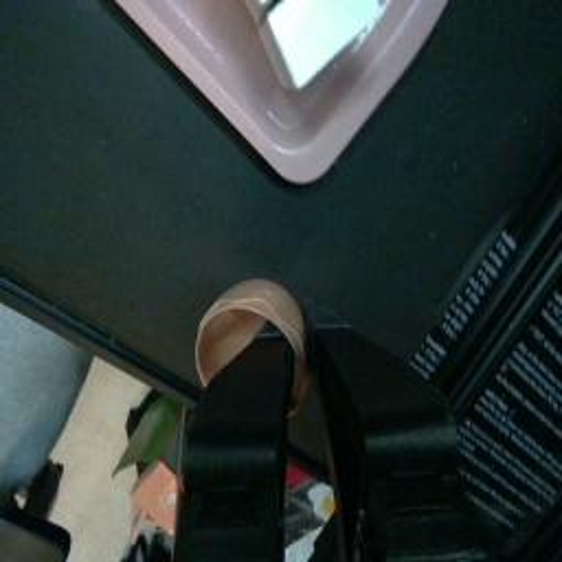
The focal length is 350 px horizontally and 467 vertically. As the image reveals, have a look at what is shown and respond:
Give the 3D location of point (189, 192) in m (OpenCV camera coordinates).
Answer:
(-0.057, -0.040, 0.210)

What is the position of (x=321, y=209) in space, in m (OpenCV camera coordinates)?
(0.025, -0.033, 0.220)

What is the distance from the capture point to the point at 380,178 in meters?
0.22

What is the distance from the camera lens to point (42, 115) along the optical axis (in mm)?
191

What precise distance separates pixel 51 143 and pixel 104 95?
3.8 cm

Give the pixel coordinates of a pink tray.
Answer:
(306, 145)

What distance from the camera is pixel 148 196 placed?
0.683ft

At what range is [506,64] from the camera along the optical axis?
0.21 m

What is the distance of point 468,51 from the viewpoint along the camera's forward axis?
0.20 m

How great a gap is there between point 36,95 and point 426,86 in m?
0.22

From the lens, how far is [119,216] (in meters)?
0.21

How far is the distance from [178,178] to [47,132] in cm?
7.5

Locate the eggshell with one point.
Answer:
[246,326]

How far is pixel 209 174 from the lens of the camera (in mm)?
208

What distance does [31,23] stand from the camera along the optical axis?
17.8 centimetres

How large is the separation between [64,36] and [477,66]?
23.4 cm
